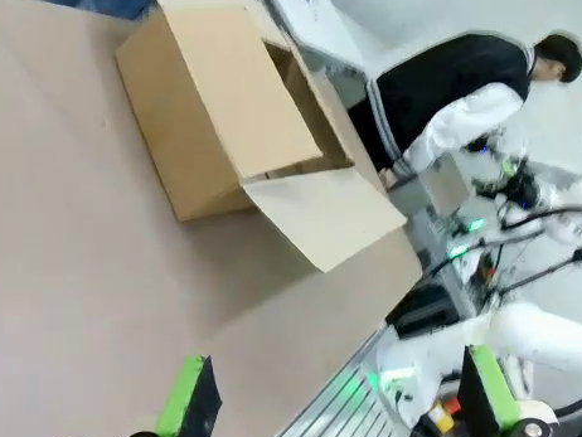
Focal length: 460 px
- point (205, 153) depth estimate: 48.9 cm
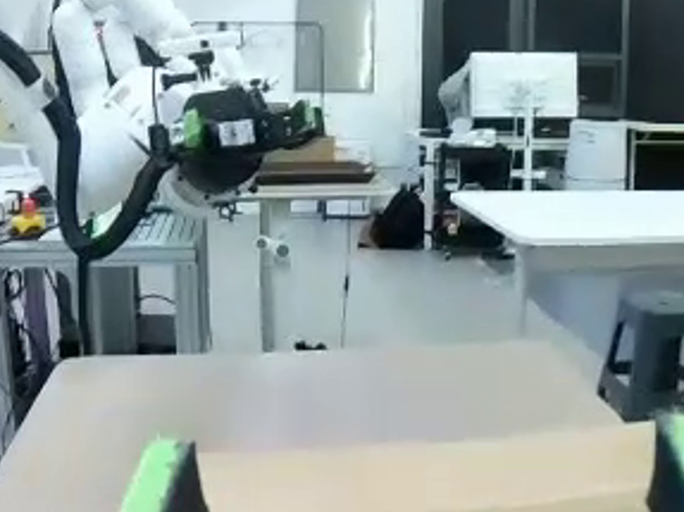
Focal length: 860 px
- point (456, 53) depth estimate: 558.1 cm
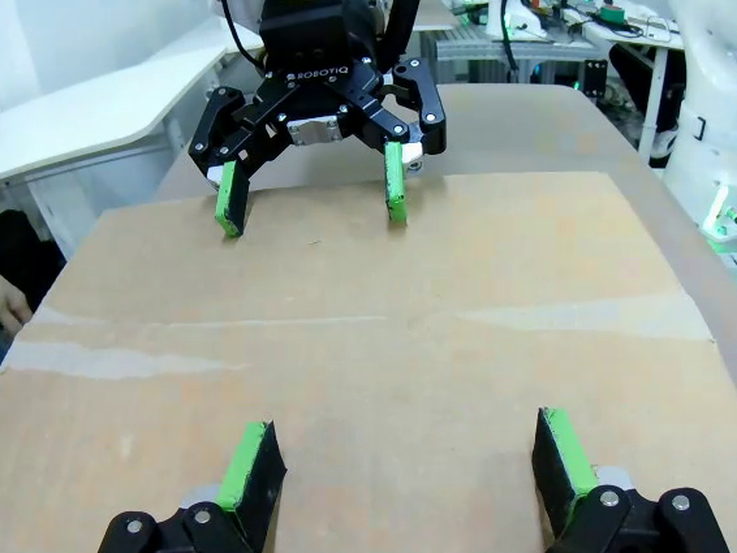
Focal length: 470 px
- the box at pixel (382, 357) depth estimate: 17.5 cm
